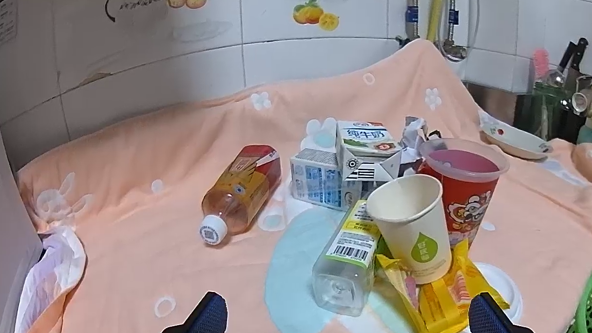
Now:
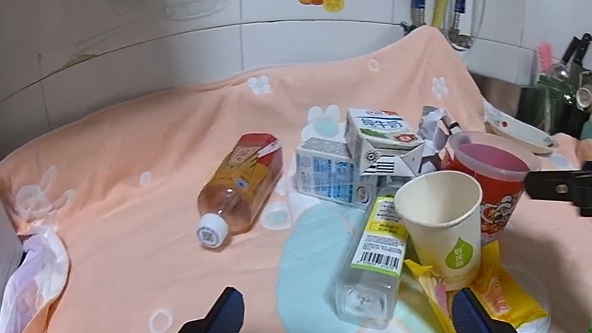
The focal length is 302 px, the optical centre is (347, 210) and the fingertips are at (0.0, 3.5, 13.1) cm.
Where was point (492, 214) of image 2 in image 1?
[461, 213]
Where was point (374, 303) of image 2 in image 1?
[347, 292]
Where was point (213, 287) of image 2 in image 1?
[211, 280]
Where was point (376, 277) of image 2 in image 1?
[346, 267]
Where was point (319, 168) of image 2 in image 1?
[311, 176]
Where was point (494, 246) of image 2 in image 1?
[464, 243]
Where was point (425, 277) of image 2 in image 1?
[395, 270]
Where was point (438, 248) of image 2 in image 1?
[403, 242]
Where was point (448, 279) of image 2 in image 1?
[417, 272]
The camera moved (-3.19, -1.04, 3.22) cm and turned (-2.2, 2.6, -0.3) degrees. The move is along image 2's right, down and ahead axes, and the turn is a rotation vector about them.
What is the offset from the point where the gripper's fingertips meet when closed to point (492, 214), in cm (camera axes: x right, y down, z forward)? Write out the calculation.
Same point in image 1: (461, 213)
Lens distortion: too large to triangulate
Depth by eye ≈ 24.6 cm
Right of the camera ≈ 12.9 cm
Down from the camera ≈ 0.3 cm
Offset = (right, down, depth) - fingertips = (12.9, 0.3, 24.6) - (0.0, 3.5, 13.1) = (12.9, -3.2, 11.5) cm
Between the fingers? no
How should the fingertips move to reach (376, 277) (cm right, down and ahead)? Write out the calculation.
Same point in image 1: (346, 267)
Lens distortion: small
With the camera's turn undone = (346, 267) rotated by (2.2, -2.6, 0.3) degrees = (332, 255)
Parallax in x = 332 - 376 = -44 px
Pixels from centre = 332 - 347 = -15 px
Depth = (focal length · move right - pixels from centre · move ahead) / parallax = (302 · (-3.19) - (-15) · 3.22) / (-44) = (-963.38 - (-48.3)) / (-44) = -915.08 / (-44) = 20.8 cm
Right of the camera = (x - centre x) · depth / focal length = (376 - 347) · 20.8 / 302 = 2.0 cm
Down from the camera = (y - centre y) · depth / focal length = (277 - 210) · 20.8 / 302 = 4.6 cm
Offset = (right, down, depth) - fingertips = (2.0, 4.6, 20.8) - (0.0, 3.5, 13.1) = (2.0, 1.1, 7.7) cm
Between the fingers? no
